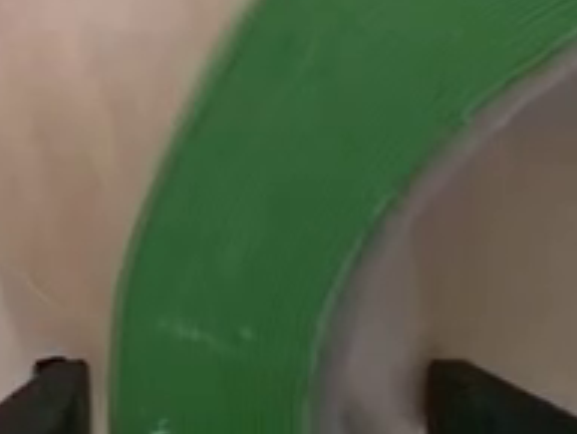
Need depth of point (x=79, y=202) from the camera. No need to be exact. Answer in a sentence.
The camera is 11 cm from point (x=79, y=202).
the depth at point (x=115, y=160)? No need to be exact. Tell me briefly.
Somewhere near 11 cm.
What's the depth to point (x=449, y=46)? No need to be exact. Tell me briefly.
Maybe 8 cm.
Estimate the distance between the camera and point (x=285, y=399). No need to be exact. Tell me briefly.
Roughly 9 cm from the viewpoint.
